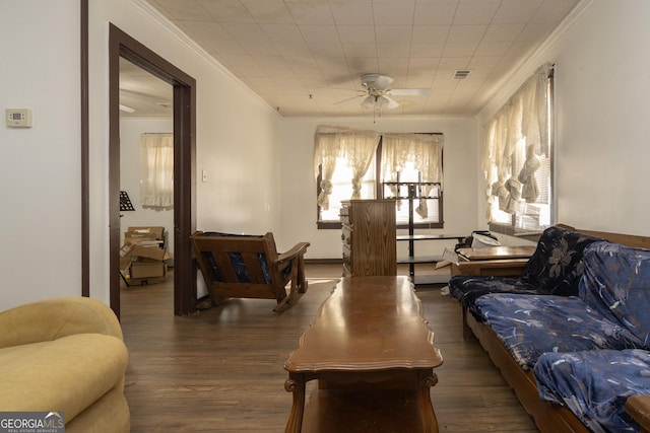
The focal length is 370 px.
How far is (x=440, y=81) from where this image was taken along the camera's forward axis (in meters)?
4.78

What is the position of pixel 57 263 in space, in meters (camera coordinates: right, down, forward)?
(-1.60, 0.28, 2.19)

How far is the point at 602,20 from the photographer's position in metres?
2.65

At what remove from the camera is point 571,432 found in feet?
4.17

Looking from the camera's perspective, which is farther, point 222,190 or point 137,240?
point 137,240

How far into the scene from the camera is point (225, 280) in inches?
149

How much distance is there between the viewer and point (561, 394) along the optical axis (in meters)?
1.30

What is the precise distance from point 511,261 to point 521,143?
6.09 ft

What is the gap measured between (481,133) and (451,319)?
13.2 ft

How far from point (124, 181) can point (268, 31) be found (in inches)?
178

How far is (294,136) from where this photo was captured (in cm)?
684

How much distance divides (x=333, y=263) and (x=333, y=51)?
13.0 feet

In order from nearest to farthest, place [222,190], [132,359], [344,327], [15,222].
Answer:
1. [344,327]
2. [15,222]
3. [132,359]
4. [222,190]

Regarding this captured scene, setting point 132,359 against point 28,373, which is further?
point 132,359

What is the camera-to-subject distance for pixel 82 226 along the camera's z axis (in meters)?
2.27

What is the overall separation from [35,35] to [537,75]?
161 inches

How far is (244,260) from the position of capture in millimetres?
3611

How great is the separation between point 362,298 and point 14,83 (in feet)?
7.77

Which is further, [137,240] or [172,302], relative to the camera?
[137,240]

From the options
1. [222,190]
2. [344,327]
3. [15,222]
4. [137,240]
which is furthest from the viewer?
[137,240]

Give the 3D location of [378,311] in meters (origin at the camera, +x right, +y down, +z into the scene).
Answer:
(0.28, 0.50, 1.93)

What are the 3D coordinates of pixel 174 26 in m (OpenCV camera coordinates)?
(-1.33, -1.67, 3.24)

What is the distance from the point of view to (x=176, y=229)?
361 centimetres
